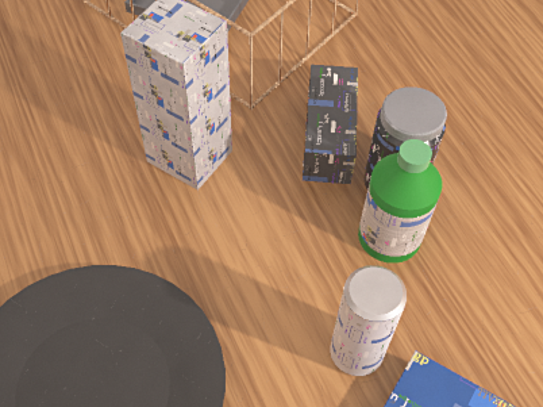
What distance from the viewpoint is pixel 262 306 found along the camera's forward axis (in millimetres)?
732

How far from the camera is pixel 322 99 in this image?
823 mm

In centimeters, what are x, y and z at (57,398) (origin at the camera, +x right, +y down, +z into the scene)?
(-20.5, 18.6, 66.8)

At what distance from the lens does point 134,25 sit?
26.71 inches

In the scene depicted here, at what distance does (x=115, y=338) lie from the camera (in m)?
0.704

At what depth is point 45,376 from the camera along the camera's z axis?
2.230 feet

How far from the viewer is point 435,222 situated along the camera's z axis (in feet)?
2.611

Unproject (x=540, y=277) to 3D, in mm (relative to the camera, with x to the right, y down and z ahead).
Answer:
(287, 79, 759)

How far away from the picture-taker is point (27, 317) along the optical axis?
70.6 cm

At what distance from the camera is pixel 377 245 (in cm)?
74.6

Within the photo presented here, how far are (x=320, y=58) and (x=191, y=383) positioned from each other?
467mm
